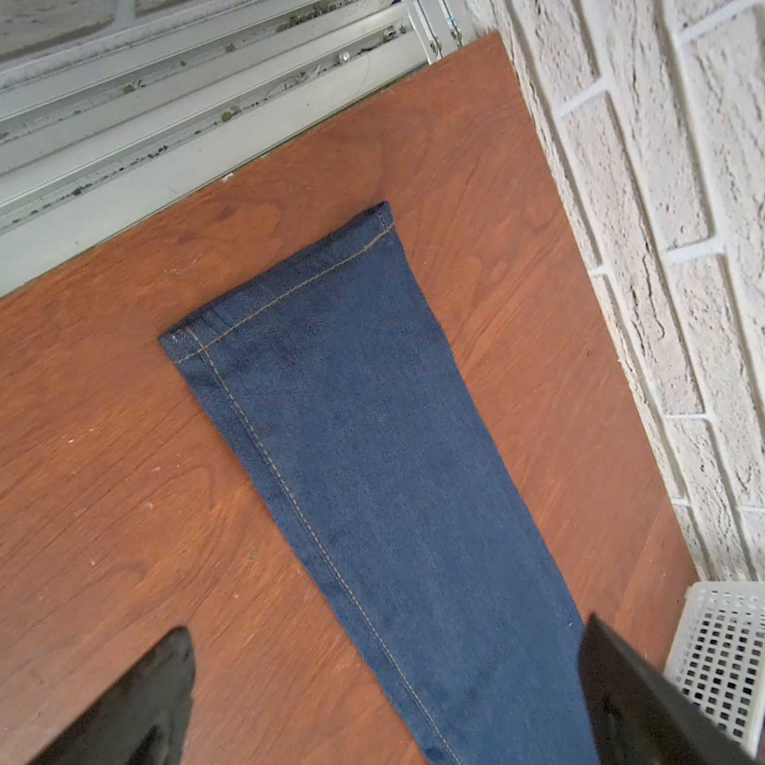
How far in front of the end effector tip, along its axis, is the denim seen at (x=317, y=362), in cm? Looks like 17.4 centimeters.
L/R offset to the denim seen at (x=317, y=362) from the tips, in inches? 1.5 inches to the left, roughly.
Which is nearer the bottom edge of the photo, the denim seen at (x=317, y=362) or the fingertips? The fingertips are closer to the bottom edge than the denim seen at (x=317, y=362).
